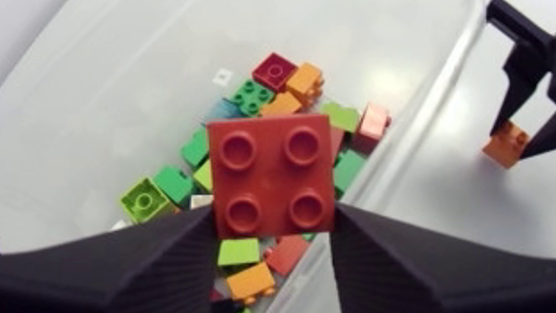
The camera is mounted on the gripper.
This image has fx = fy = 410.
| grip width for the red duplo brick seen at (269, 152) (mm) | 32 |
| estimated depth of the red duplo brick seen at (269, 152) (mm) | 108 |
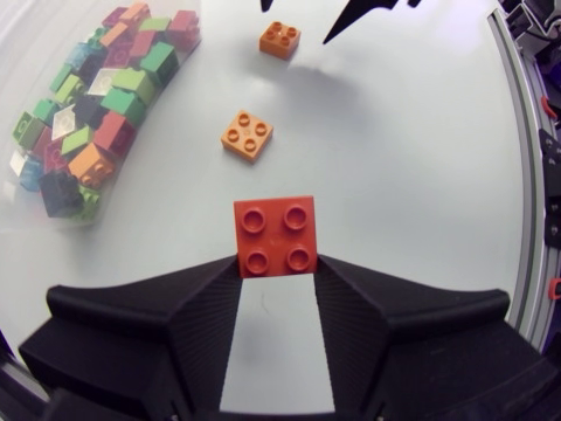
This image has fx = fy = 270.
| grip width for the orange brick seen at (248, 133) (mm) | 31 |
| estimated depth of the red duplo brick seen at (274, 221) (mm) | 108 |
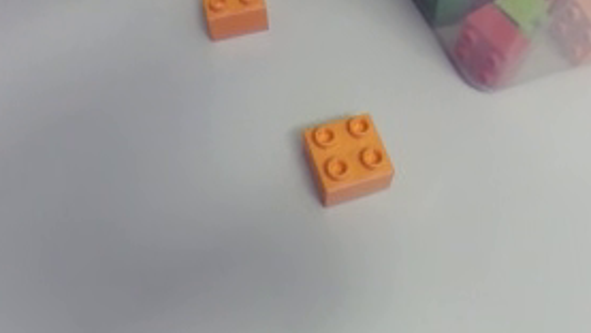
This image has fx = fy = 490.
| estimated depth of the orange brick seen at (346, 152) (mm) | 207 |
